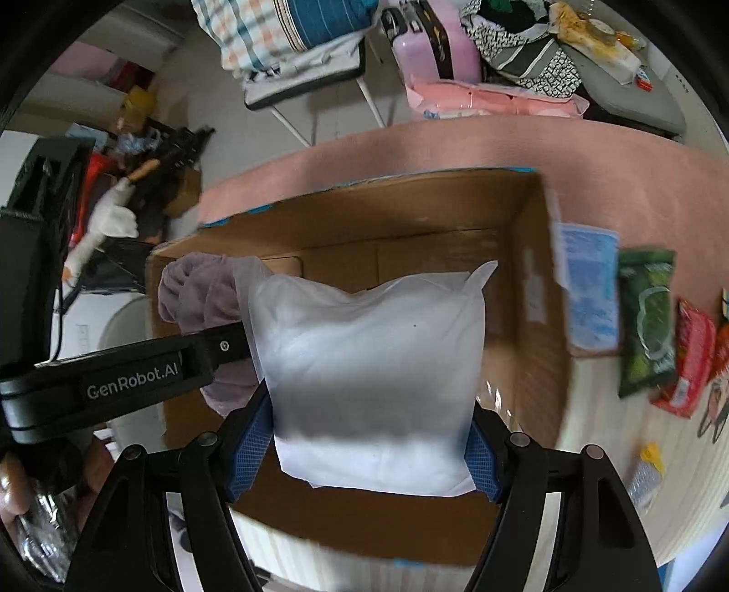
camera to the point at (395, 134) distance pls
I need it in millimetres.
I'd say 247 mm.

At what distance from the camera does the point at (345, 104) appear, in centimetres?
That's 103.9 cm.

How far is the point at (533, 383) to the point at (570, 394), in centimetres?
My estimate is 5.6 cm.

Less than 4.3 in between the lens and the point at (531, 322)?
No.

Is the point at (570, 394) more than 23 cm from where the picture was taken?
No.

